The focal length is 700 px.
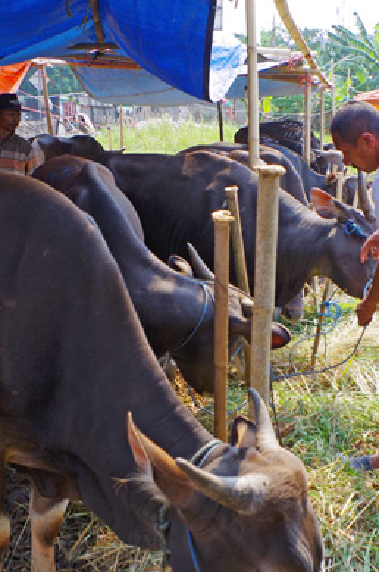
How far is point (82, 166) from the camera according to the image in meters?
5.51

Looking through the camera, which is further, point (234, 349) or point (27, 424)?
point (234, 349)

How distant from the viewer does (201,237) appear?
23.3 feet

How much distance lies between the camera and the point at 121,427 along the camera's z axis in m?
3.03

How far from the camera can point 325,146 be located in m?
17.0

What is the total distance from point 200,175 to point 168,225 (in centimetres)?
60

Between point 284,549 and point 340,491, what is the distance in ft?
7.19

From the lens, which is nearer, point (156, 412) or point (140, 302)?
point (156, 412)

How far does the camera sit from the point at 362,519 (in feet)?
13.8

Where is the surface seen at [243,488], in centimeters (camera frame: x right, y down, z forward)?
(18, 68, 231)

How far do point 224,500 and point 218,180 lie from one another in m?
5.16

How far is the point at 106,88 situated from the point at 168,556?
10705 mm

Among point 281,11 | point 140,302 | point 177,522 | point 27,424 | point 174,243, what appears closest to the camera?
point 177,522

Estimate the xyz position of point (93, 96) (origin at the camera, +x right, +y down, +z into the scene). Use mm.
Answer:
(-1776, -3491, 13274)

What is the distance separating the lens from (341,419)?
5.45 metres

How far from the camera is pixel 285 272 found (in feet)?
23.4

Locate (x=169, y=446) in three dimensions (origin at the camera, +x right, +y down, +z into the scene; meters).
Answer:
(-0.08, 0.67, 2.90)

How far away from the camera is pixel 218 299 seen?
12.2 ft

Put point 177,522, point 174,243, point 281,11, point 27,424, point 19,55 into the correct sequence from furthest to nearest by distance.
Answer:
point 19,55
point 174,243
point 281,11
point 27,424
point 177,522

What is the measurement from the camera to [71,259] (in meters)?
3.38

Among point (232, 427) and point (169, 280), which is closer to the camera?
point (232, 427)

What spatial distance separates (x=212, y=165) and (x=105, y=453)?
476 cm

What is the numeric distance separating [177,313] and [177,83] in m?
2.94
